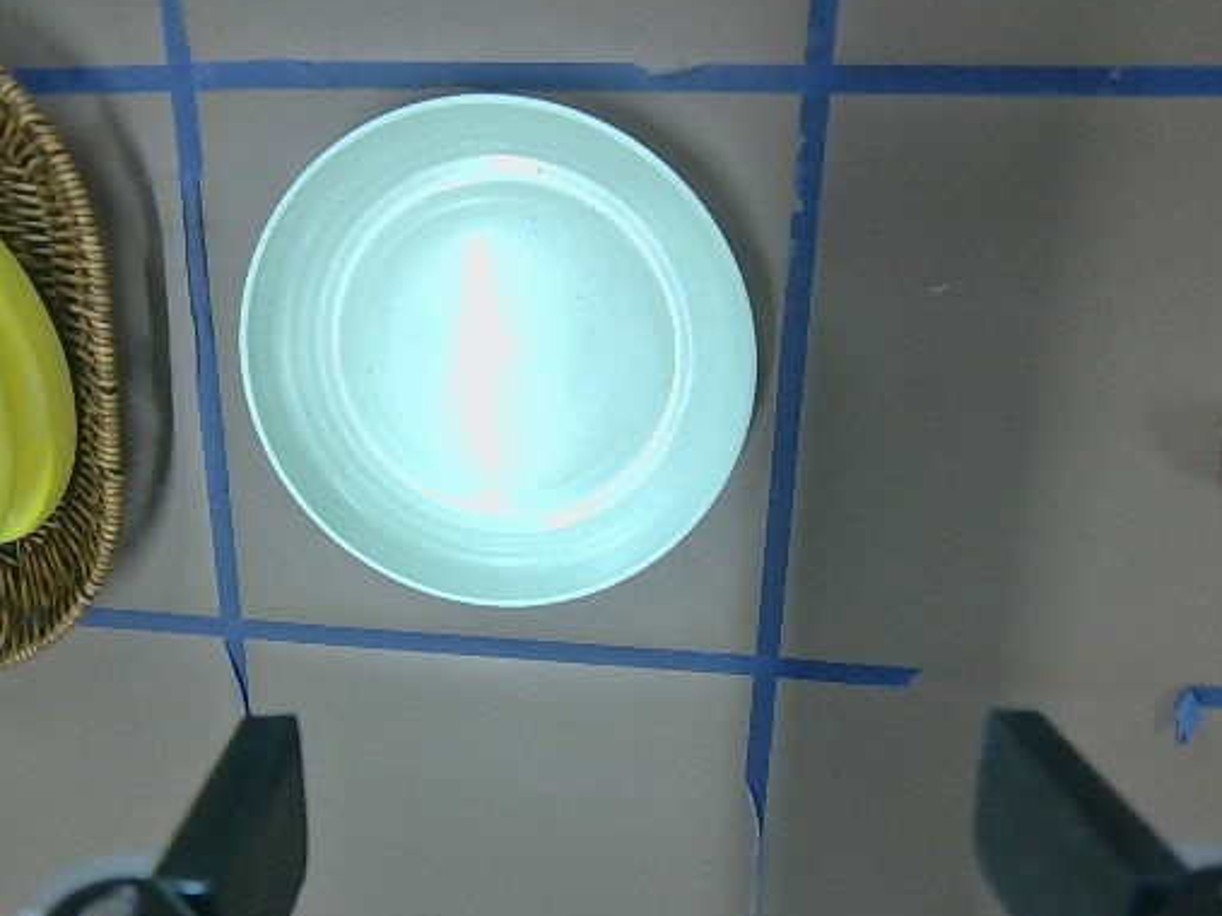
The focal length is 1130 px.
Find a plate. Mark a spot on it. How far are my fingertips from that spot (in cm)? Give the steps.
Where the fingertips would meet: at (636, 741), depth ≈ 15.9 cm
Plate: at (497, 343), depth ≈ 43.9 cm
Ahead = object depth - fingertip depth = 43.9 - 15.9 = 28.0 cm
Right of the fingertips ≈ -3.4 cm
Down from the fingertips ≈ -8.7 cm
Straight-line distance = sqrt(ahead^2 + right^2 + down^2) = sqrt(28.0^2 + (-3.4)^2 + (-8.7)^2) = 29.5 cm
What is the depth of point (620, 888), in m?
0.526
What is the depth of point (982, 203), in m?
0.404
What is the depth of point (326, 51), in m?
0.418
